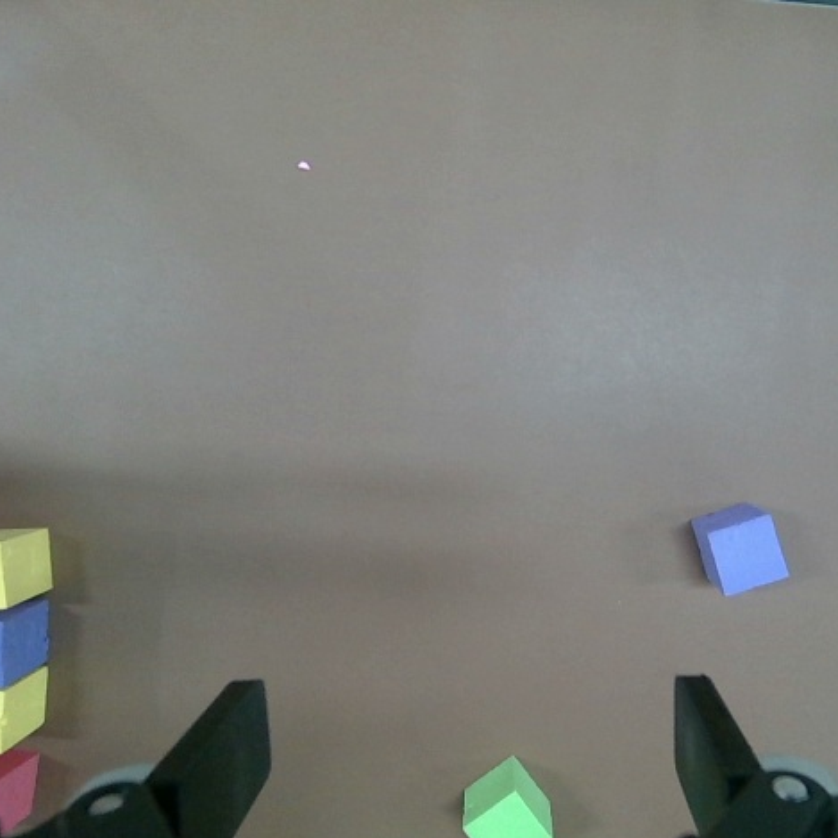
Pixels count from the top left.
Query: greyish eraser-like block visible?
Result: No
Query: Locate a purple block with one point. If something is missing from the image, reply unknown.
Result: (738, 547)
